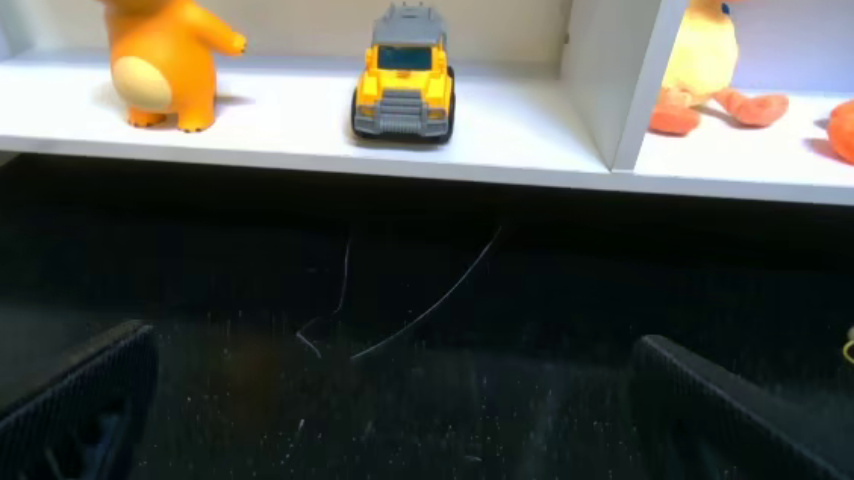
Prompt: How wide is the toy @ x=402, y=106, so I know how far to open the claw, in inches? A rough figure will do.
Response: About 2in.

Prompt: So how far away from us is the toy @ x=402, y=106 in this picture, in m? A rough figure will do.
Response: About 0.29m.

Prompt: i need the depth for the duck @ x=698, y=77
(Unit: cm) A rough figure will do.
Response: About 32cm.

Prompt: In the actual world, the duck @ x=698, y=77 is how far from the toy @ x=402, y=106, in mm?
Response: About 201mm.

